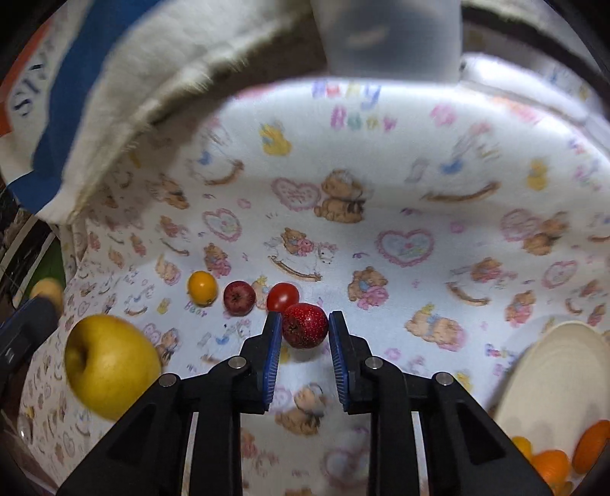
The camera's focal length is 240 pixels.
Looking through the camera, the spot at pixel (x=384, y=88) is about 3.0 inches away.
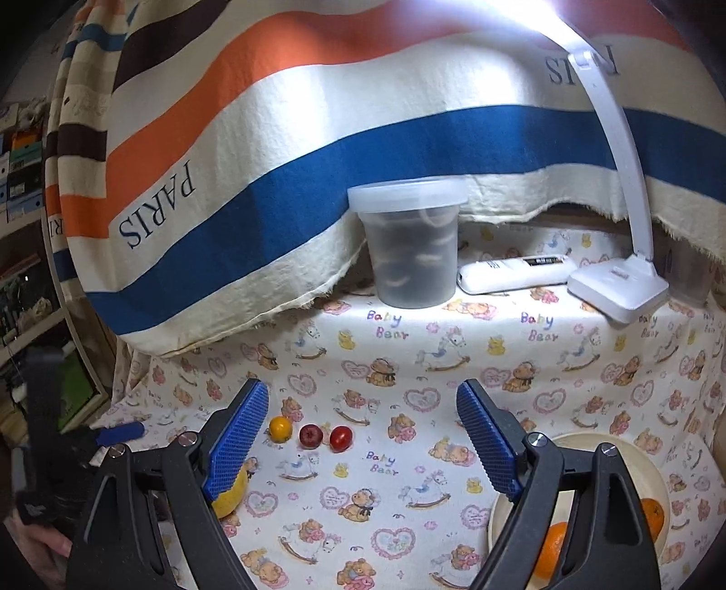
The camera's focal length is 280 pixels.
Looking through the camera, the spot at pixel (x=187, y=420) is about 12.6 inches away.
